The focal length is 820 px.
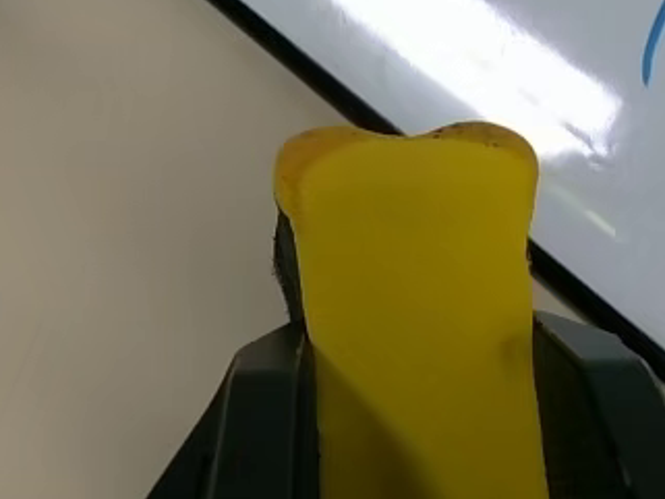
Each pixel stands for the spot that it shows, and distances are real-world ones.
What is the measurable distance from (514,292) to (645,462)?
31mm

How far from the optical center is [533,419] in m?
0.092

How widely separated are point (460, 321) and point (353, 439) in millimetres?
18

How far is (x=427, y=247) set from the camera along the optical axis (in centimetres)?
9.6

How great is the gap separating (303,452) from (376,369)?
0.019 metres

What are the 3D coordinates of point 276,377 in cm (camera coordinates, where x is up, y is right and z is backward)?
(-1.3, -0.6, -8.1)

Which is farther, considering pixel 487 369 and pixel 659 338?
pixel 659 338

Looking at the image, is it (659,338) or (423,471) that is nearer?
(423,471)

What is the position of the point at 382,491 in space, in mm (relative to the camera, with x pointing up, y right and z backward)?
(-27, 5, -89)

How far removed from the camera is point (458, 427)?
91 millimetres

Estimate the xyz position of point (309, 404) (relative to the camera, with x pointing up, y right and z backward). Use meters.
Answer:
(-0.016, -0.002, -0.083)

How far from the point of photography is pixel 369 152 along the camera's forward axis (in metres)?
0.098

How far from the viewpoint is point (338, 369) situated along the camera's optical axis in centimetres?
9.1

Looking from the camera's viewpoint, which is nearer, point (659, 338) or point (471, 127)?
point (471, 127)

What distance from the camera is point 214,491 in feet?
0.220

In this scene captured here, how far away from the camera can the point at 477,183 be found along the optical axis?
0.322 ft

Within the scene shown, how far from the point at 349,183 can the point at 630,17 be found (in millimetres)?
101

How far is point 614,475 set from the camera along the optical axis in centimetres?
6.9

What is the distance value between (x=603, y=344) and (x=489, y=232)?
0.061ft

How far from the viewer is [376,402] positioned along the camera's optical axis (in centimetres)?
9.0
